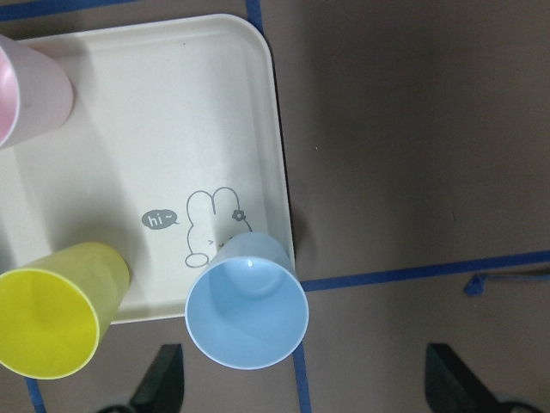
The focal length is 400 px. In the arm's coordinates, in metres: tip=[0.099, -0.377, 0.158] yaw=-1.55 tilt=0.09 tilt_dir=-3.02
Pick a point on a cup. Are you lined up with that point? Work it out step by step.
Cup: pixel (60, 300)
Where the gripper would land: (297, 275)
Offset right in the picture ≈ -0.173 m
Offset up in the picture ≈ -0.033 m
Picture right, in the arm's axes = (cos(yaw), sin(yaw)) = (cos(-1.55), sin(-1.55)) = (0.021, -1.000)
Picture up, in the arm's axes = (-sin(yaw), cos(yaw)) = (1.000, 0.021)
Move = offset right × picture right + offset up × picture up = -0.173 × (0.021, -1.000) + (-0.033) × (1.000, 0.021) = (-0.037, 0.172) m
New position = tip + move = (0.099, -0.377) + (-0.037, 0.172) = (0.062, -0.205) m
Length of the move = √((-0.037)² + 0.172²) = 0.176 m
Lined up (within 0.02 m)? 0.176 ≥ 0.02, so no
